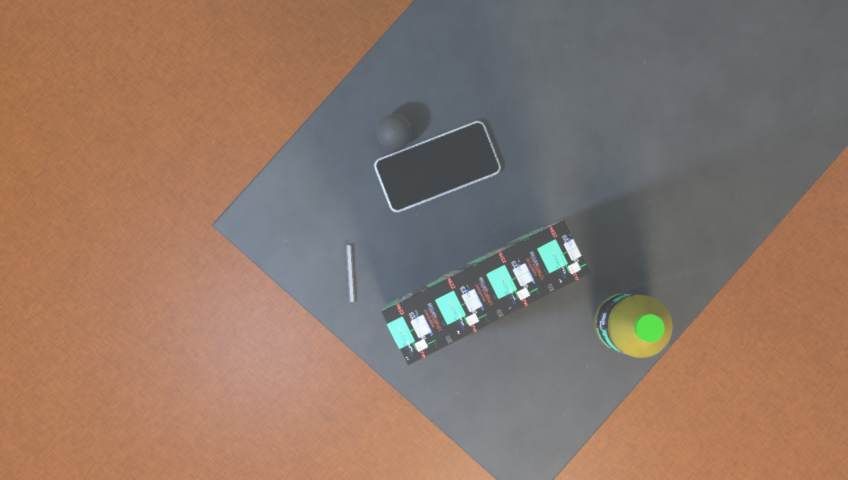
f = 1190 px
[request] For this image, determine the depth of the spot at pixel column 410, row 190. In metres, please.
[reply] The spot at pixel column 410, row 190 sits about 1.44 meters away.
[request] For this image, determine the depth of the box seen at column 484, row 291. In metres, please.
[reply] The box seen at column 484, row 291 sits about 1.16 meters away.
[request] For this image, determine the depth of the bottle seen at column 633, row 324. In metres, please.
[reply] The bottle seen at column 633, row 324 sits about 1.30 meters away.
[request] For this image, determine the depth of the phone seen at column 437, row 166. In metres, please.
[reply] The phone seen at column 437, row 166 sits about 1.44 meters away.
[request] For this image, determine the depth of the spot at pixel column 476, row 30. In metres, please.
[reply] The spot at pixel column 476, row 30 sits about 1.45 meters away.
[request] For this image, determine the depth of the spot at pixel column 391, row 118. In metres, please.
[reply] The spot at pixel column 391, row 118 sits about 1.41 meters away.
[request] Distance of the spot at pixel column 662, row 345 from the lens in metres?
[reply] 1.32 meters.
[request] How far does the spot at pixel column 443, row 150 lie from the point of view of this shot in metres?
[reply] I'd say 1.44 meters.
